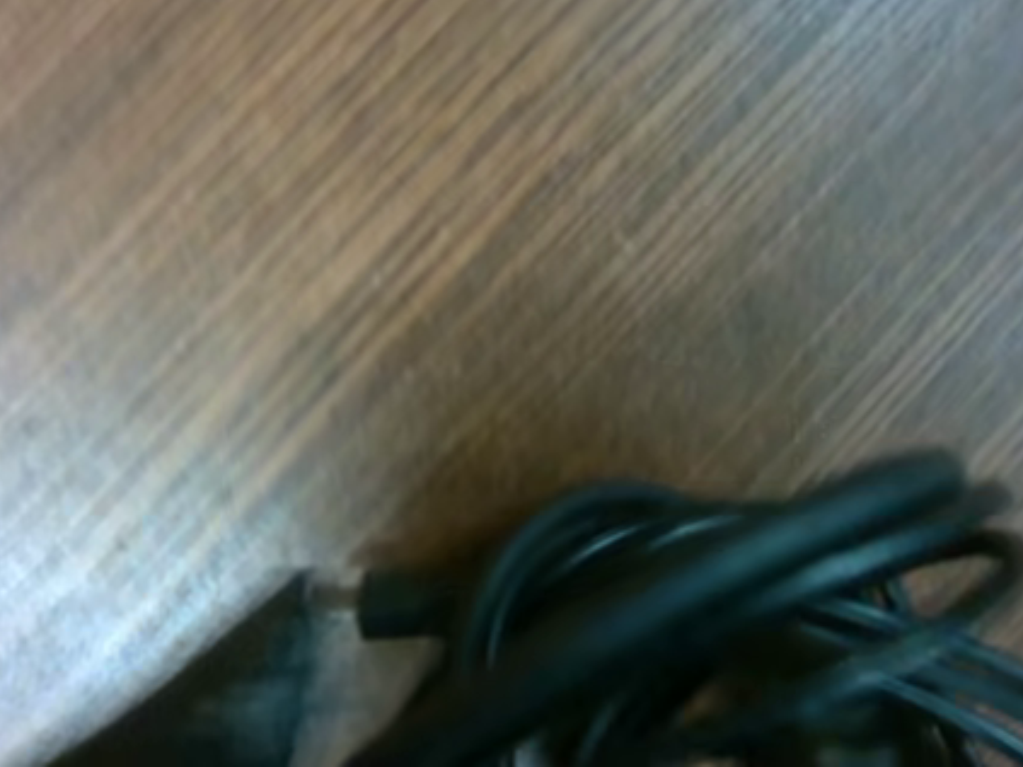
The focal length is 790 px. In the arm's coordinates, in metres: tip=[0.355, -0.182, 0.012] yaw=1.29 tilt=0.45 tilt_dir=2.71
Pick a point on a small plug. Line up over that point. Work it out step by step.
Small plug: pixel (390, 606)
Spot straight below the gripper: (518, 586)
Offset right in the image ≈ -0.018 m
Offset up in the image ≈ -0.007 m
Image right, in the arm's axes = (cos(yaw), sin(yaw)) = (cos(1.29), sin(1.29)) = (0.277, 0.961)
Image up, in the arm's axes = (-sin(yaw), cos(yaw)) = (-0.961, 0.277)
Move = offset right × image right + offset up × image up = -0.018 × (0.277, 0.961) + (-0.007) × (-0.961, 0.277) = (0.002, -0.019) m
Target = tip + move = (0.355, -0.182) + (0.002, -0.019) = (0.357, -0.201) m
Length of the move = √(0.002² + (-0.019)²) = 0.019 m
Lined up before the move (within 0.02 m)? 0.019 < 0.02, so yes
